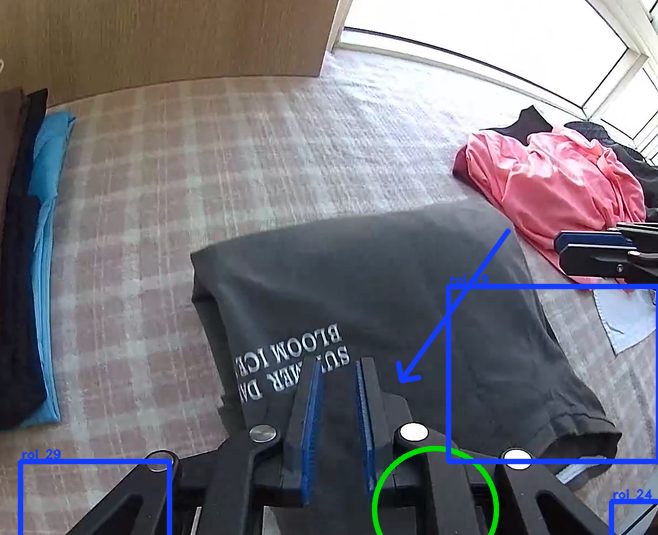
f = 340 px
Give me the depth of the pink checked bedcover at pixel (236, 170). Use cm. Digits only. 24.3
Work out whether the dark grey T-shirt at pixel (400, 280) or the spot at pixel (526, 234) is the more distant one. spot at pixel (526, 234)
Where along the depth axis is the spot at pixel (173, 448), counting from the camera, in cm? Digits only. 13.9
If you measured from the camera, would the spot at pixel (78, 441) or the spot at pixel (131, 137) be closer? spot at pixel (78, 441)
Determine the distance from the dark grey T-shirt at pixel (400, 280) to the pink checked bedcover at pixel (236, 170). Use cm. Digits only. 15.2
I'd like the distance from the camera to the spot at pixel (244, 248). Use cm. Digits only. 16.7
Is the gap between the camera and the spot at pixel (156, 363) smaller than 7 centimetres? no
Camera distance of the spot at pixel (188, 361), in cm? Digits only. 16.5
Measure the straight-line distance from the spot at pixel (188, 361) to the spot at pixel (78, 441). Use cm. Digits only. 8.1
